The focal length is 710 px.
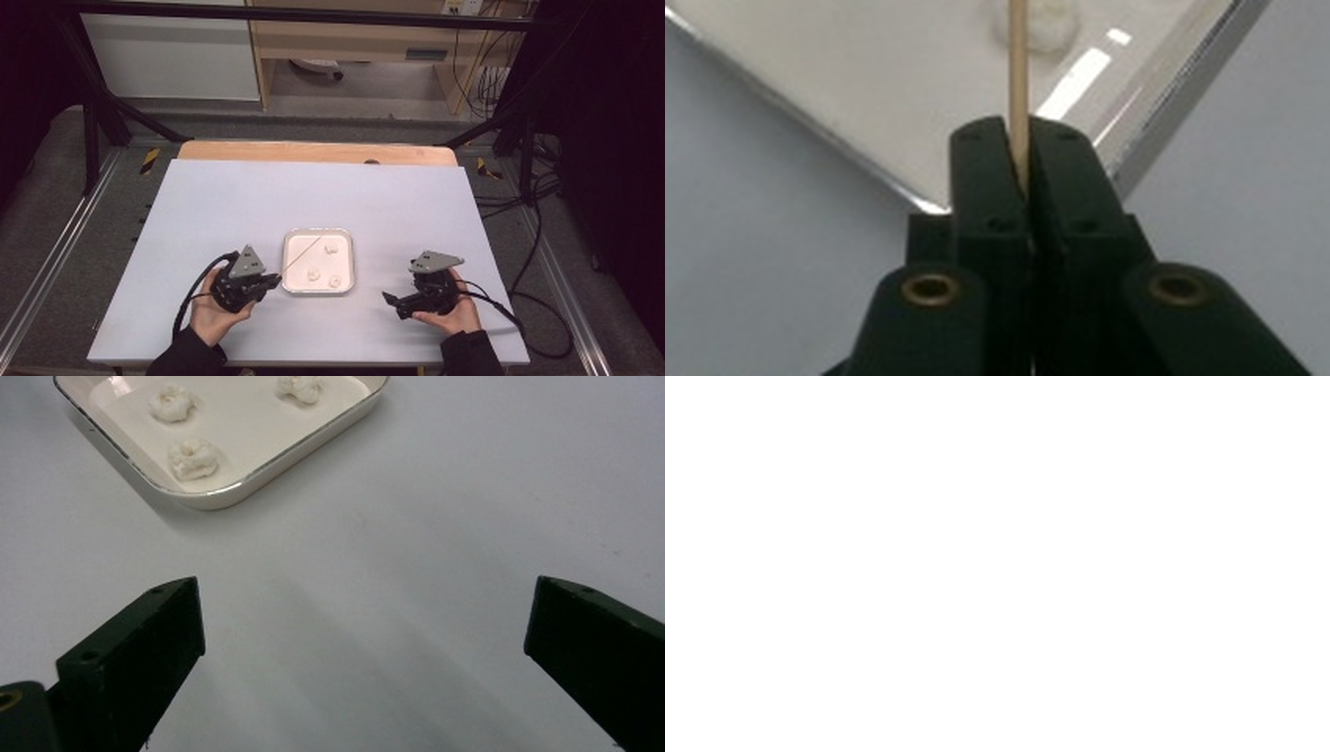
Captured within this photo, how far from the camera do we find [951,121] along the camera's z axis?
18.1 centimetres

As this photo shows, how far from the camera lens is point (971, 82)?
186 millimetres

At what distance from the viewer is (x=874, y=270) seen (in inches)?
6.44

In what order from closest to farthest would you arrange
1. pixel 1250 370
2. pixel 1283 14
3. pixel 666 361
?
pixel 1250 370 → pixel 666 361 → pixel 1283 14

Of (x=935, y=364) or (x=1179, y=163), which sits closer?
(x=935, y=364)

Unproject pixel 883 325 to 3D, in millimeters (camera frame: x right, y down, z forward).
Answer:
(-10, 12, 63)

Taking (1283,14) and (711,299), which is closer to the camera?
(711,299)

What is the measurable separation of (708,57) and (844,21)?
0.039 meters

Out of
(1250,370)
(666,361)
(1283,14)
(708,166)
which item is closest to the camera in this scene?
(1250,370)

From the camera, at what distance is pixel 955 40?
0.191 m

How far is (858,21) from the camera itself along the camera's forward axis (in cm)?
19.2

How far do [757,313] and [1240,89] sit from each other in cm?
13.6

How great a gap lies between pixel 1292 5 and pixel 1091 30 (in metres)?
0.061

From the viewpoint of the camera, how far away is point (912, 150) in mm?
176

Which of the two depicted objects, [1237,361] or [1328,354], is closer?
[1237,361]

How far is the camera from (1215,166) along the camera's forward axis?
182 millimetres

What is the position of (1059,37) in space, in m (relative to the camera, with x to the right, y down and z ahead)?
(0.016, -0.041, 0.191)

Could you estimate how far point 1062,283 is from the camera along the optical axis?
74 mm

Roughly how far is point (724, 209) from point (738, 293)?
0.022 metres

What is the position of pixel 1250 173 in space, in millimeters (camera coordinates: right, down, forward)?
(63, -4, 182)

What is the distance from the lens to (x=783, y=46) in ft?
0.615

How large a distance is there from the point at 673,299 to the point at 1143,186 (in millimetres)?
115

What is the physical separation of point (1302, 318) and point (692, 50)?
0.552 ft
